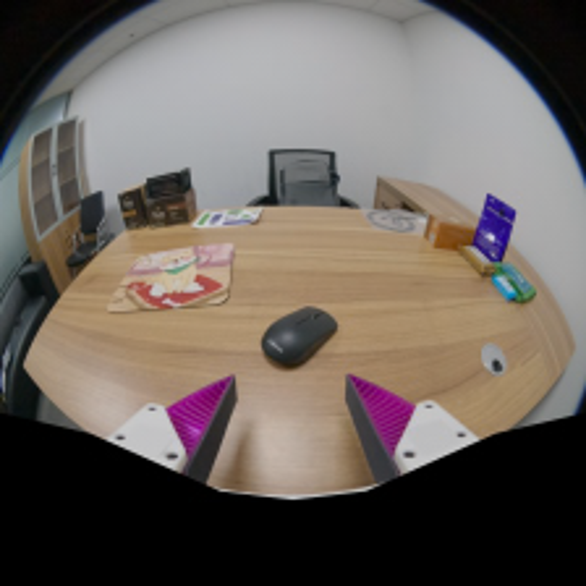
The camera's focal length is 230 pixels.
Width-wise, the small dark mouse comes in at 0.059 meters.
